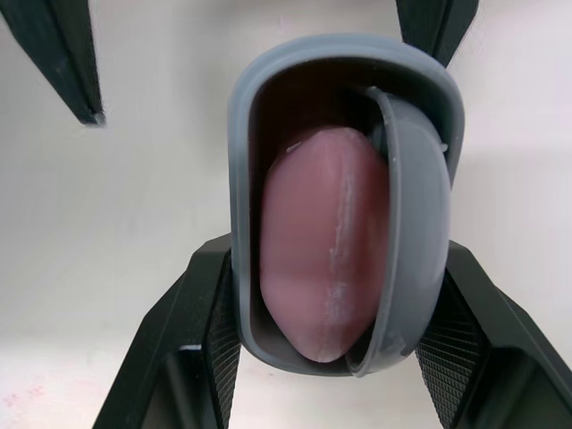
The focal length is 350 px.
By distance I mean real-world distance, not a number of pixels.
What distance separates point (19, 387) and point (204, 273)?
14.9 cm

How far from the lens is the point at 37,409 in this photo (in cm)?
15.2

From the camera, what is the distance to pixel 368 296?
0.199ft

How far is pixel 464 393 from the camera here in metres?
0.061

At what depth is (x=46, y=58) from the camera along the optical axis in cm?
7.2

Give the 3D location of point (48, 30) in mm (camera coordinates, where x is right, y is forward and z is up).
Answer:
(-48, 70, 37)

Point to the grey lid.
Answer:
[415,231]

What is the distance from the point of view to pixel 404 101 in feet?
0.205

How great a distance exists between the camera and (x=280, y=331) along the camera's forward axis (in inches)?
2.93

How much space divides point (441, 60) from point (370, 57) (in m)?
0.018

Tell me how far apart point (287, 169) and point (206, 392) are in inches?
1.63

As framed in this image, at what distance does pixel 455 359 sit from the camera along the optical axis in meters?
0.063

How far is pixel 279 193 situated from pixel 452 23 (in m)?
0.048

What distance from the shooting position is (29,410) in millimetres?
152

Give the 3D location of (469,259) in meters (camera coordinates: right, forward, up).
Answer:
(0.036, 0.070, -0.009)

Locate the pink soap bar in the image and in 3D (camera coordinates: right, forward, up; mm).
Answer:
(323, 241), at (6, 57, -4)
